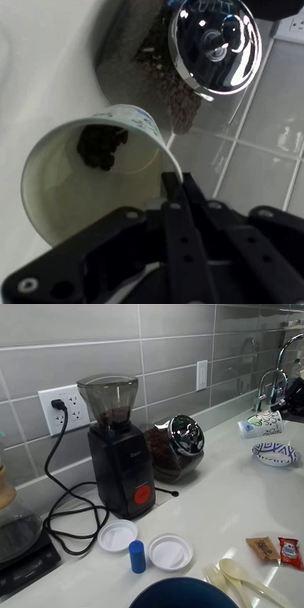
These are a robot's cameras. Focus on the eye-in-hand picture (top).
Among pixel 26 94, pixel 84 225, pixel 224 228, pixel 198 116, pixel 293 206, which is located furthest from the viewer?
pixel 198 116

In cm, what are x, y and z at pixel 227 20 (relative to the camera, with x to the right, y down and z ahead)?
(8.7, -15.2, 37.0)

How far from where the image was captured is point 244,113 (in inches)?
21.54

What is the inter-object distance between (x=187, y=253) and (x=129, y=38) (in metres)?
0.328

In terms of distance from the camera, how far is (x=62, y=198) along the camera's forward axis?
19.1 centimetres

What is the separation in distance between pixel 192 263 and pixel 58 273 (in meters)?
0.038

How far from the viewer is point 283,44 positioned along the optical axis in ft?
1.895

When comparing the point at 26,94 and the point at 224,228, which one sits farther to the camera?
the point at 26,94

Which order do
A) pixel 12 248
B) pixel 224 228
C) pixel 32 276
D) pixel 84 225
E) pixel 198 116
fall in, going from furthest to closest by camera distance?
pixel 198 116 → pixel 12 248 → pixel 84 225 → pixel 224 228 → pixel 32 276

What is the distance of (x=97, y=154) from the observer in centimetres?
21.4

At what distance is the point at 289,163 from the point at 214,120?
0.135 metres

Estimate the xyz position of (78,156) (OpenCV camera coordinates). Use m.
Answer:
(-0.051, 0.003, 0.210)

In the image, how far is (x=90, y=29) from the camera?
377 millimetres

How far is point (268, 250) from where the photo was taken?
9.6 cm

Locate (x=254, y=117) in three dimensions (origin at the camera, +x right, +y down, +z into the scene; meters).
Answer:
(0.171, -0.059, 0.542)

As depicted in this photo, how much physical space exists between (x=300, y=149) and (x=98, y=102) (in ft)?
1.060

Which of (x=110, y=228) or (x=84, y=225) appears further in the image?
(x=84, y=225)

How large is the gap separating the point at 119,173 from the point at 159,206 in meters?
0.089

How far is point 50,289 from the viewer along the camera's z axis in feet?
0.268

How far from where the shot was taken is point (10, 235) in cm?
35.6

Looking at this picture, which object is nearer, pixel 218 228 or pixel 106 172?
pixel 218 228

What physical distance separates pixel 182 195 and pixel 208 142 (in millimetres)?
408

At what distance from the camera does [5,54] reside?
265 millimetres
